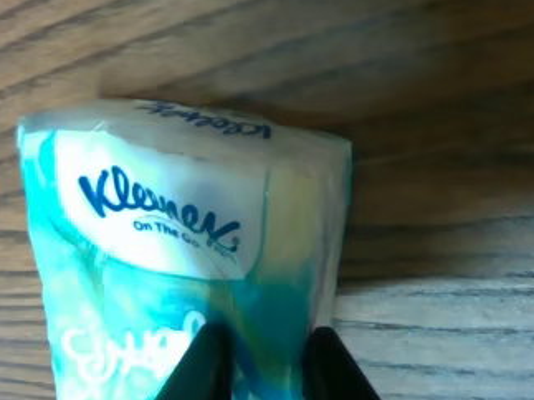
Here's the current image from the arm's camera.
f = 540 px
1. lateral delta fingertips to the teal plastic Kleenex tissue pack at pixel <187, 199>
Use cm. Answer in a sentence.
The lateral shift required before the jaws line up with the teal plastic Kleenex tissue pack at pixel <187, 199> is 1.4 centimeters to the left.
